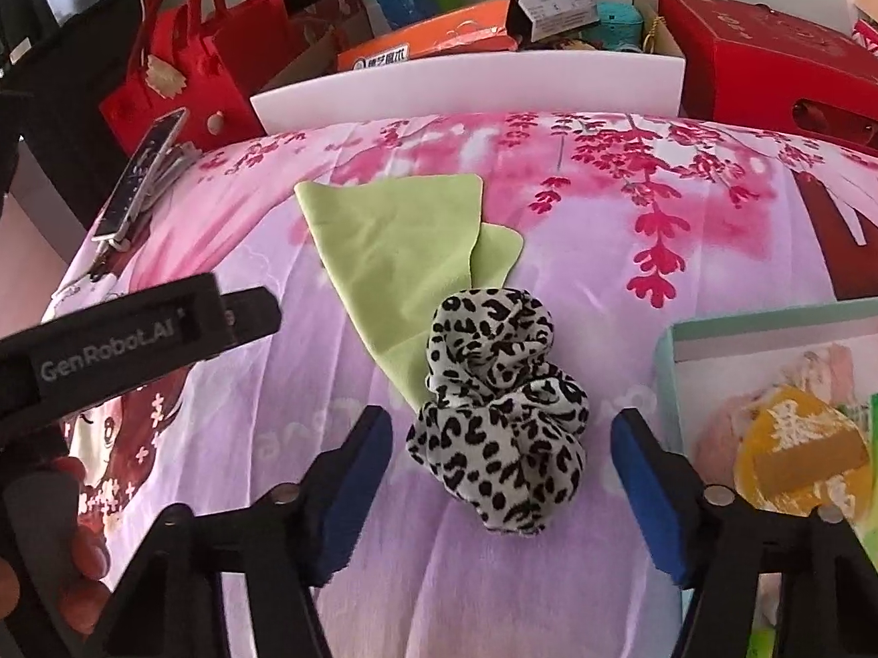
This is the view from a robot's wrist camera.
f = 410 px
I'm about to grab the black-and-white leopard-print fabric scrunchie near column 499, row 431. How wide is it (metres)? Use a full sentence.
Edge to edge, the black-and-white leopard-print fabric scrunchie near column 499, row 431 spans 0.055 m.
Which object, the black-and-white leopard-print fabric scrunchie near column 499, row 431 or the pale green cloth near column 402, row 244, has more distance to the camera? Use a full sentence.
In this photo, of the black-and-white leopard-print fabric scrunchie near column 499, row 431 and the pale green cloth near column 402, row 244, the more distant one is the pale green cloth.
